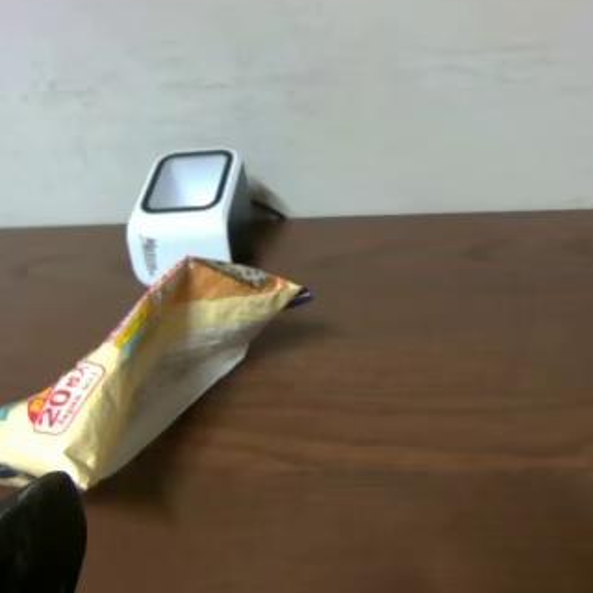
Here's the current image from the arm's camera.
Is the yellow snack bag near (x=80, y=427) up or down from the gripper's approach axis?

Down

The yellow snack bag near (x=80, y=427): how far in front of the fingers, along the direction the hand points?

15.6 centimeters

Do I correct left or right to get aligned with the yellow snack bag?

Left

